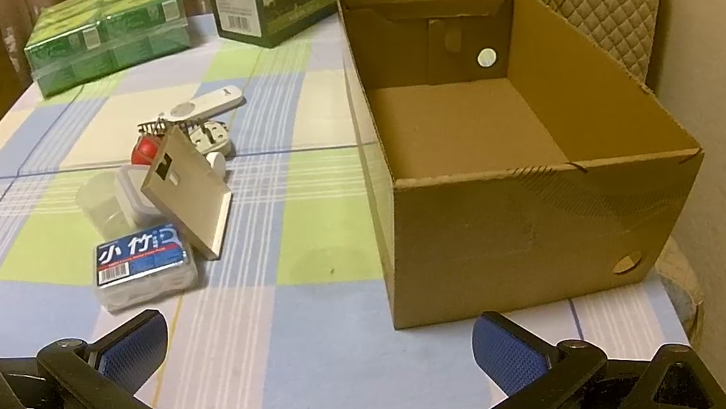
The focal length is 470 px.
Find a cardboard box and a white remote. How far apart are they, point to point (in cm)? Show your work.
Cardboard box: pixel (535, 177), depth ≈ 22.8 cm
White remote: pixel (204, 106), depth ≈ 54.8 cm
Gap across the image ≈ 27.4 cm
Depth gap = 54.8 - 22.8 = 32.0 cm
Total distance = sqrt(gap across the image^2 + depth gap^2) = sqrt(27.4^2 + 32.0^2) = 42.1 cm
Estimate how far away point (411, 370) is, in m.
0.290
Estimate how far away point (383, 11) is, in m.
0.486
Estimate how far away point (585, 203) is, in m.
0.244
